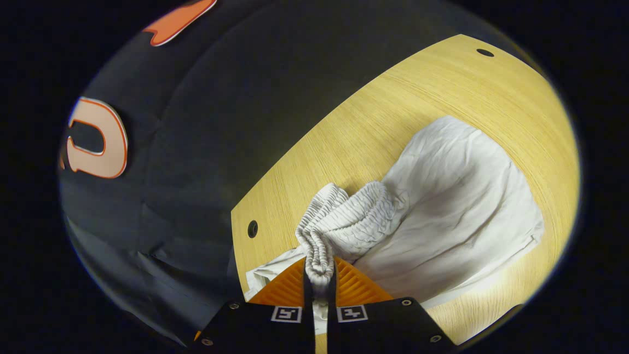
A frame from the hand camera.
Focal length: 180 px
> what is distance of the surface at (239,150) to the camera
Answer in mm.
389mm or so.
> How much further from the camera does the surface at (275,152) appear to be than the surface at (351,235) in mm?
Just about 274mm.
> From this vantage point, how far off is the surface at (275,197) in mm?
I'd say 371mm.
> Let me know the depth of the surface at (446,224). Answer in mm.
That's 137mm.
